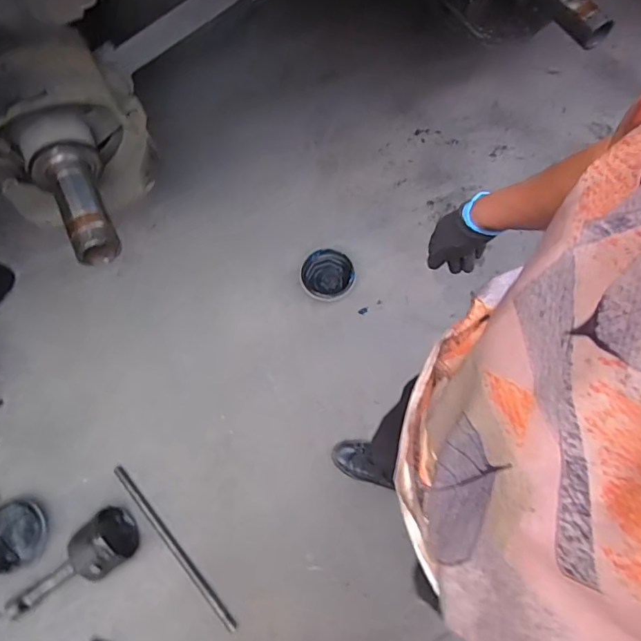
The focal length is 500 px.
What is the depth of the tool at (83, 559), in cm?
118.3
